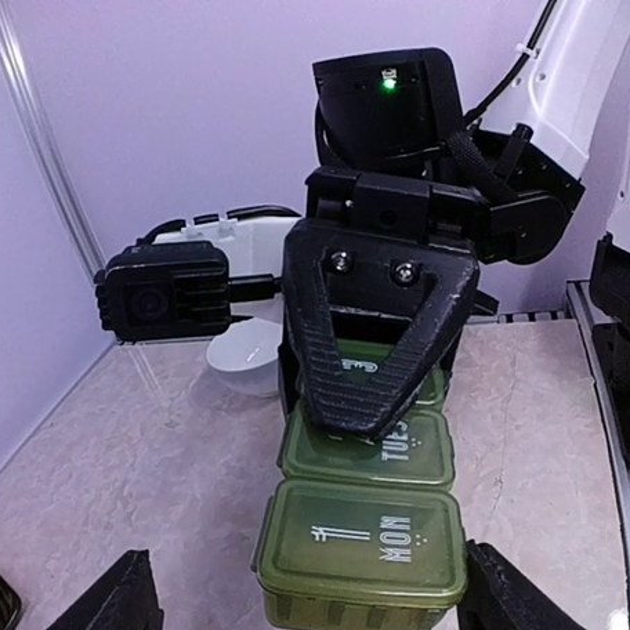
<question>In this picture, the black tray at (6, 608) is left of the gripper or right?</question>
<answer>The answer is left.</answer>
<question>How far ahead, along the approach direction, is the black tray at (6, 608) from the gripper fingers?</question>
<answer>Approximately 14 cm.</answer>
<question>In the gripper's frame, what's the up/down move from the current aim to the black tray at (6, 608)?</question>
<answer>Should be 30 cm down.</answer>
